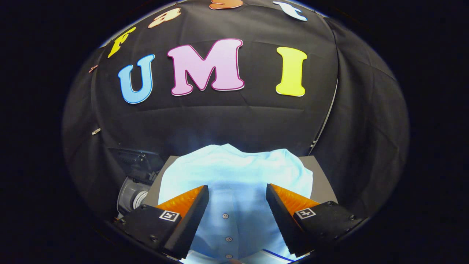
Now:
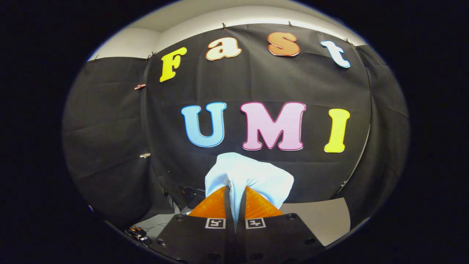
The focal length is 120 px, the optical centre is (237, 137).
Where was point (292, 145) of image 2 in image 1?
[230, 83]
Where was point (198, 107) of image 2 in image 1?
[131, 66]
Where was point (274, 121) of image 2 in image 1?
[203, 59]
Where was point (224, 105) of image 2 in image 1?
[152, 56]
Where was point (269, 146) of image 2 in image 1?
[201, 87]
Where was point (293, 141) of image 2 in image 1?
[230, 79]
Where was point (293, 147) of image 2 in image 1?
[232, 86]
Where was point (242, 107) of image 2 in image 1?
[169, 53]
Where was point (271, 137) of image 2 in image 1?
[202, 77]
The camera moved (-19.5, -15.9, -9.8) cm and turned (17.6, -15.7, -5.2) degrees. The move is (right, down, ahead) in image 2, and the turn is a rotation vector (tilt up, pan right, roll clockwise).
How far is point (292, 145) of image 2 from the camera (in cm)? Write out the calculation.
Match in image 1: (230, 83)
Lens distortion: too large to triangulate
Estimated depth ≈ 64.4 cm
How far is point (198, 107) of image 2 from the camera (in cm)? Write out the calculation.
Match in image 1: (131, 66)
Lens distortion: too large to triangulate
Estimated depth ≈ 73.4 cm
